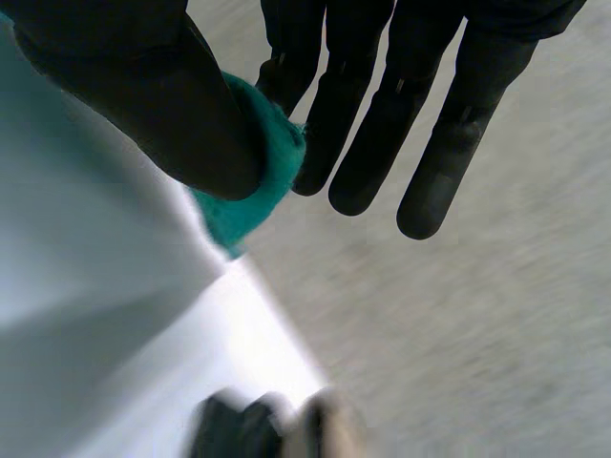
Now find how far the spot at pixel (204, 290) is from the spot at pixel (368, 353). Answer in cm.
The distance is about 27.8 centimetres.
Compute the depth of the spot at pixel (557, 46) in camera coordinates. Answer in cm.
47.3 centimetres, roughly.
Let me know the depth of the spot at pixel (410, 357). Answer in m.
Roughly 0.561 metres.
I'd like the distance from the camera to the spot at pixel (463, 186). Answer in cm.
Around 52.1 centimetres.
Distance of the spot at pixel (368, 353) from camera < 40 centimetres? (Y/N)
N.
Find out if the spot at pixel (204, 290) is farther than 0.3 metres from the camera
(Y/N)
Y.
